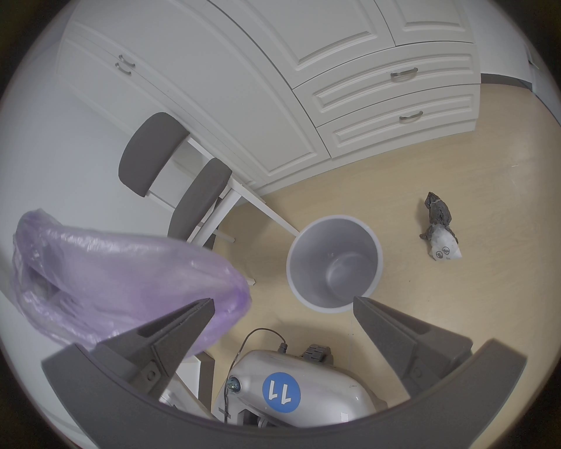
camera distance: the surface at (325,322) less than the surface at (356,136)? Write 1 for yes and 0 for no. 1
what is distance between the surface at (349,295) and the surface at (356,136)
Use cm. about 63.8 centimetres
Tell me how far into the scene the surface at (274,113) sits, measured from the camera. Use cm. about 51.7 centimetres
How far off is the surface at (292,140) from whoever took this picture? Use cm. about 62.5 centimetres
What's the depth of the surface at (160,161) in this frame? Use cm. about 54.1 centimetres
